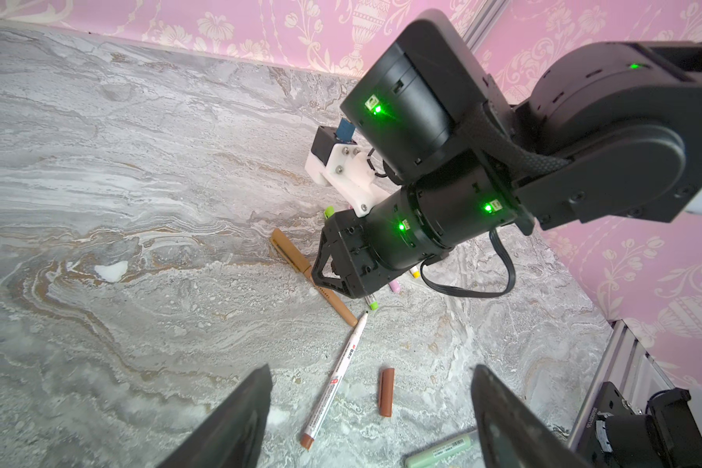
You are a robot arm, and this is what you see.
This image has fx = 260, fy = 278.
the tan-brown pen at (x=287, y=249) along-axis offset from fingertips: 8 inches
claw alignment to the white pen at (x=323, y=405): Left by 2 inches, down by 6 inches
range to the brown cap at (x=388, y=374) from gripper tips: 8 inches
approach-axis distance from fingertips to the white pen at (x=323, y=405): 3 inches
the tan-brown pen at (x=287, y=249) horizontal side vs hand: Left
